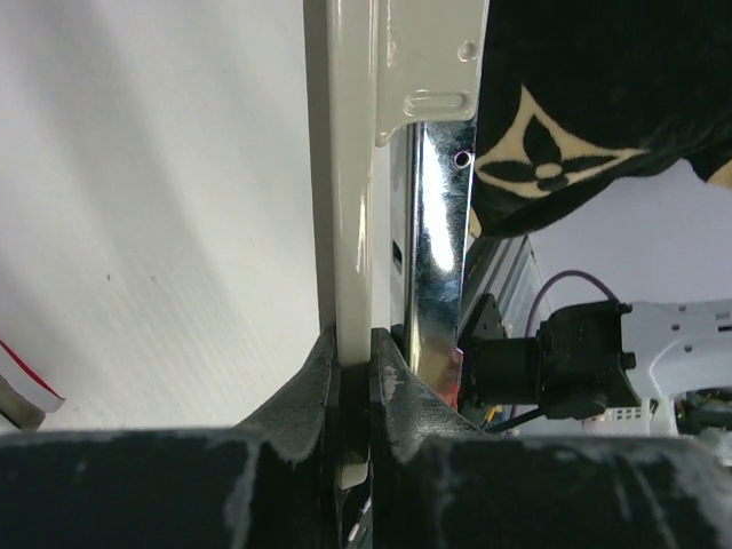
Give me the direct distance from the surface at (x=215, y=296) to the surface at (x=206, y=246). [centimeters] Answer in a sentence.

The direct distance between the surface at (x=215, y=296) and the surface at (x=206, y=246) works out to 2.6 centimeters.

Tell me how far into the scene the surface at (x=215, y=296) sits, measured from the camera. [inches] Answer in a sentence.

The surface at (x=215, y=296) is at a depth of 9.9 inches.

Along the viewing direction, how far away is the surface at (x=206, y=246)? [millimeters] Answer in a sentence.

Relative to the camera, the surface at (x=206, y=246) sits at a depth of 250 millimeters.

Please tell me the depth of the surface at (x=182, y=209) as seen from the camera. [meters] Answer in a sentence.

The camera is separated from the surface at (x=182, y=209) by 0.241 meters.

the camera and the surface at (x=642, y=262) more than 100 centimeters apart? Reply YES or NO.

NO

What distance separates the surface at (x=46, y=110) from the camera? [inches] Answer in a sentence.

The surface at (x=46, y=110) appears at a camera distance of 7.7 inches.

